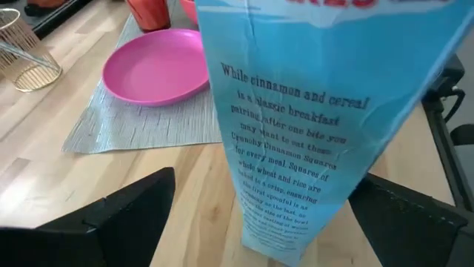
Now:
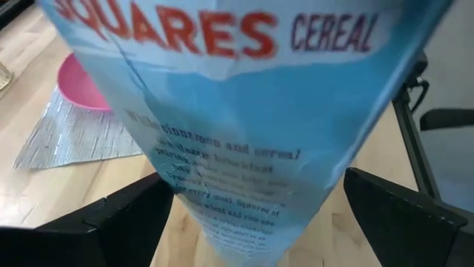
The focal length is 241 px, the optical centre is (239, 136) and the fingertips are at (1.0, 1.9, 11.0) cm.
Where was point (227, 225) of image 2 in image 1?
[274, 192]
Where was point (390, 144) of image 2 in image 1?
[423, 153]
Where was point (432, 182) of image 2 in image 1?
[471, 198]
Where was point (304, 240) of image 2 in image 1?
[333, 232]
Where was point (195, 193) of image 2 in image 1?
[251, 155]
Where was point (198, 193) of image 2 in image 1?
[254, 155]
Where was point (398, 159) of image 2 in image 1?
[432, 171]
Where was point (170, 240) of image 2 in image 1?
[201, 227]
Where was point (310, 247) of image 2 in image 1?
[339, 241]
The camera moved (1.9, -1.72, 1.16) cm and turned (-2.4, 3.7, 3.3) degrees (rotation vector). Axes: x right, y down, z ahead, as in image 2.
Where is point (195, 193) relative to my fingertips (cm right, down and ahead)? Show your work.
Same point in image 1: (251, 155)
Lens distortion: small
With the camera's turn undone = (251, 155) rotated by (2.4, -3.7, -3.3) degrees = (236, 145)
Disparity in y = 145 − 193 = -48 px
Pixels from centre = 145 − 136 = 9 px
Depth = (focal length × move down − pixels from centre × move ahead) ÷ disparity = (241 × (-1.72) − 9 × 1.16) ÷ (-48) = (-414.52 − 10.44) ÷ (-48) = -424.96 ÷ (-48) = 8.9 cm
Right of the camera = (x − centre x) × depth ÷ focal length = (195 − 239) × 8.9 ÷ 241 = -1.6 cm
Down from the camera = (y − centre y) × depth ÷ focal length = (193 − 136) × 8.9 ÷ 241 = 2.1 cm
From the fingertips = (right, down, depth) − fingertips = (-1.6, 2.1, 8.9) − (1.0, 1.9, 11.0) = (-2.6, 0.2, -2.1) cm
If I closed now, would that point be between the fingertips? maybe
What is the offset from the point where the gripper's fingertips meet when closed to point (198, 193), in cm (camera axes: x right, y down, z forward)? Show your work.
Same point in image 1: (254, 155)
Lens distortion: small
With the camera's turn undone = (254, 155) rotated by (2.4, -3.7, -3.3) degrees = (239, 144)
Disparity in y = 144 − 193 = -49 px
Pixels from centre = 144 − 136 = 8 px
Depth = (focal length × move down − pixels from centre × move ahead) ÷ disparity = (241 × (-1.72) − 8 × 1.16) ÷ (-49) = (-414.52 − 9.28) ÷ (-49) = -423.8 ÷ (-49) = 8.6 cm
Right of the camera = (x − centre x) × depth ÷ focal length = (198 − 239) × 8.6 ÷ 241 = -1.5 cm
Down from the camera = (y − centre y) × depth ÷ focal length = (193 − 136) × 8.6 ÷ 241 = 2.0 cm
From the fingertips = (right, down, depth) − fingertips = (-1.5, 2.0, 8.6) − (1.0, 1.9, 11.0) = (-2.5, 0.1, -2.4) cm
If I closed now, would that point be between the fingertips? maybe
